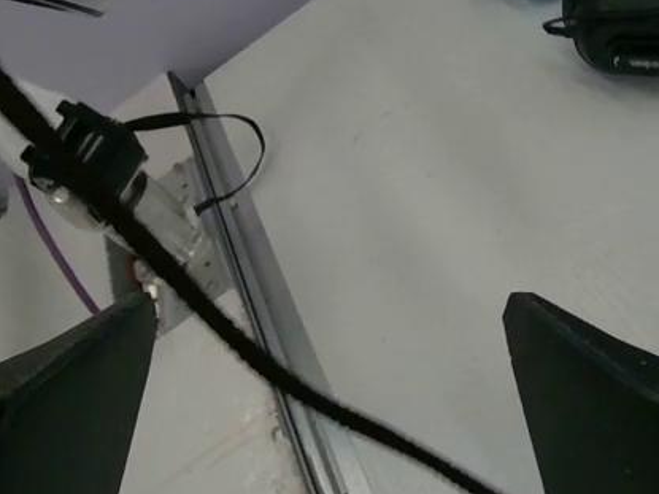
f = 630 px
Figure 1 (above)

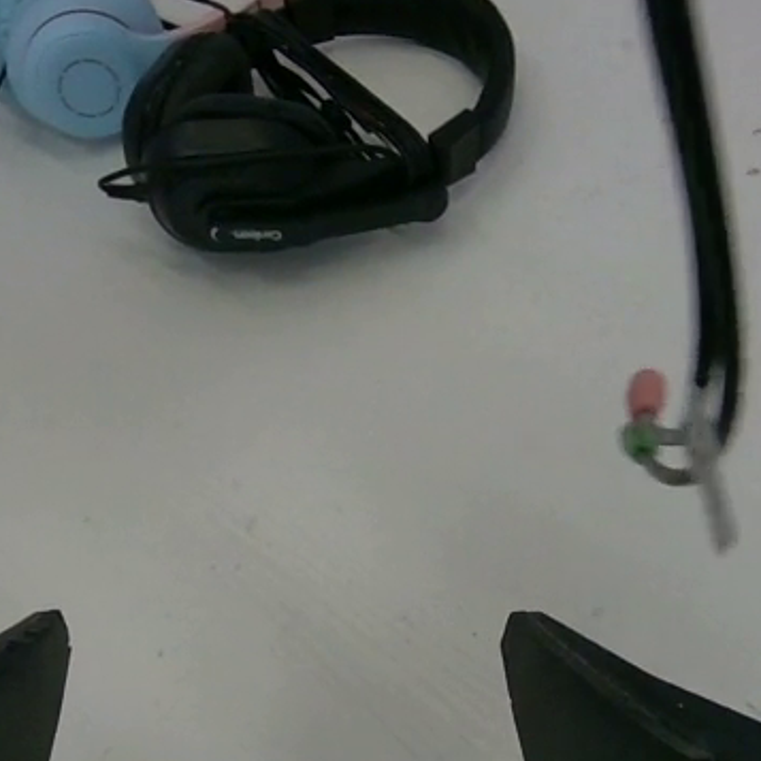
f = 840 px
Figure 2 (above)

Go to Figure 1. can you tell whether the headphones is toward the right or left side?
right
